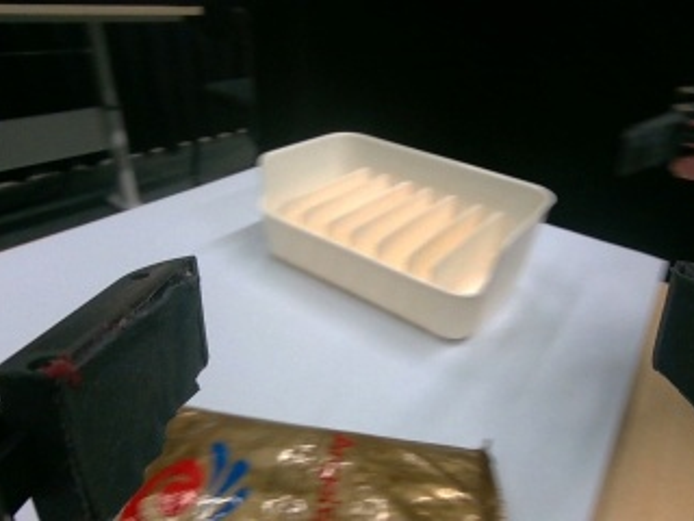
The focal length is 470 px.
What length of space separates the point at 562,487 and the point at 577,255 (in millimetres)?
289

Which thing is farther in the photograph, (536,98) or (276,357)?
(536,98)

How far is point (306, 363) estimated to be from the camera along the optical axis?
0.34 meters

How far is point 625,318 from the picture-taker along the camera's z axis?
392 millimetres

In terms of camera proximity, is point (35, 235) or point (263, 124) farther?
point (35, 235)

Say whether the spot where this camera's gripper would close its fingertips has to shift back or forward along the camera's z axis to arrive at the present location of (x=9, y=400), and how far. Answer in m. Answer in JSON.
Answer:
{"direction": "back", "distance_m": 0.056}

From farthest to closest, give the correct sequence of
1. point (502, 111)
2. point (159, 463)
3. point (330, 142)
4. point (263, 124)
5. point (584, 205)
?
point (263, 124)
point (502, 111)
point (584, 205)
point (330, 142)
point (159, 463)

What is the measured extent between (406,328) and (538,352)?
104 millimetres

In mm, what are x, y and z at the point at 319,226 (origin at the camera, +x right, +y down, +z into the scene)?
(-22, -29, 404)

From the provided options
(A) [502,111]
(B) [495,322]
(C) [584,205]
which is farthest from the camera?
(A) [502,111]

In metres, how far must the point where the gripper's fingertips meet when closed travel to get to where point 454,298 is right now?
0.22

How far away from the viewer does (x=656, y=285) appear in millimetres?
440

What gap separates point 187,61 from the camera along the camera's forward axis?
7.803 ft

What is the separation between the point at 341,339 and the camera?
359mm

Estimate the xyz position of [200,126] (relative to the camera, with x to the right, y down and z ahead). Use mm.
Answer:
(-769, -708, 2564)

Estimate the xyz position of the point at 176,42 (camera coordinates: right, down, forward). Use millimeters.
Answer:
(-809, -1044, 2317)

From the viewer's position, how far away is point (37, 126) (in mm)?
1591

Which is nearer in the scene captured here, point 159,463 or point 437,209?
point 159,463

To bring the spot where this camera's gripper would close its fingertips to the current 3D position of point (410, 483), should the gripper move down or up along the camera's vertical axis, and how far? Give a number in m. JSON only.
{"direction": "down", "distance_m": 0.104}

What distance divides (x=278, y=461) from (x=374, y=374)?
0.10 meters

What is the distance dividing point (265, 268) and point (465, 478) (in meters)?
0.26

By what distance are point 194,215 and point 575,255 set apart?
1.346 ft

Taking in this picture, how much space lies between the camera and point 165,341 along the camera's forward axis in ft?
0.25

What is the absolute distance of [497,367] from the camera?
337 mm

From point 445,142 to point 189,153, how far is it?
1.81 m

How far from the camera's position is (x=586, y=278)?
1.456ft

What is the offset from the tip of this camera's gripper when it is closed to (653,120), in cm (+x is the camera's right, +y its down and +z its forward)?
(14.6, -8.3, 12.7)
